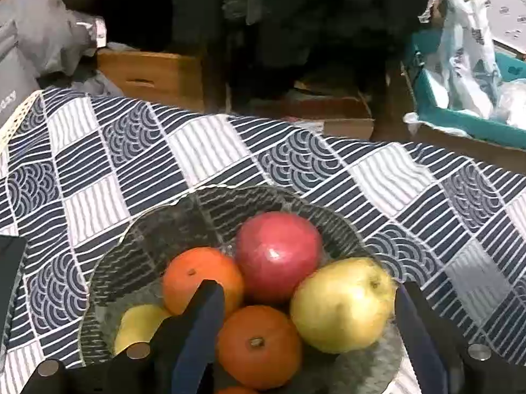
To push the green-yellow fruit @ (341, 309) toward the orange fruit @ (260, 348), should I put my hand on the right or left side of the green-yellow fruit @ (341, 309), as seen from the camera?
Right.

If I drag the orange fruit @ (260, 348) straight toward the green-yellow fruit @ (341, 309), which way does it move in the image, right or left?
Right.

